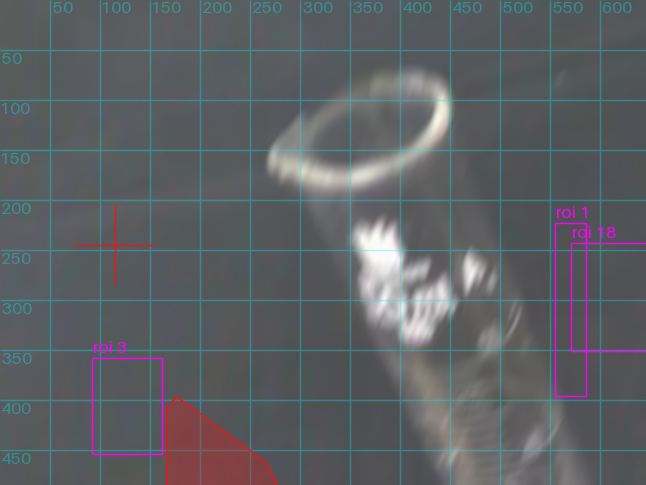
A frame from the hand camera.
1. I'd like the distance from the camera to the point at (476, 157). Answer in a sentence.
The camera's distance to the point at (476, 157) comes out to 56 centimetres.
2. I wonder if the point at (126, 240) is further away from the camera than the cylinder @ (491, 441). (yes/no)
Yes
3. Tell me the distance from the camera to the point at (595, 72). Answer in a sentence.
From the viewpoint of this photo, the point at (595, 72) is 57 centimetres away.
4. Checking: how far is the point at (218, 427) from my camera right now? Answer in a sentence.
Seen from the camera, the point at (218, 427) lies at a depth of 49 centimetres.
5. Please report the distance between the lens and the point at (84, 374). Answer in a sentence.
From the viewpoint of this photo, the point at (84, 374) is 54 centimetres away.
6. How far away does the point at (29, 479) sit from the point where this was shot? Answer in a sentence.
The depth of the point at (29, 479) is 51 centimetres.
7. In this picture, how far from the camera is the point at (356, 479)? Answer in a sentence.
The range from the camera to the point at (356, 479) is 45 centimetres.
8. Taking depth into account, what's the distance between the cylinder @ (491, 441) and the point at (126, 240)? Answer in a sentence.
Measured point to point, the cylinder @ (491, 441) and the point at (126, 240) are 36 centimetres apart.
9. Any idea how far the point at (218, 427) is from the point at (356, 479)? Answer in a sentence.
Measured point to point, the point at (218, 427) and the point at (356, 479) are 6 centimetres apart.
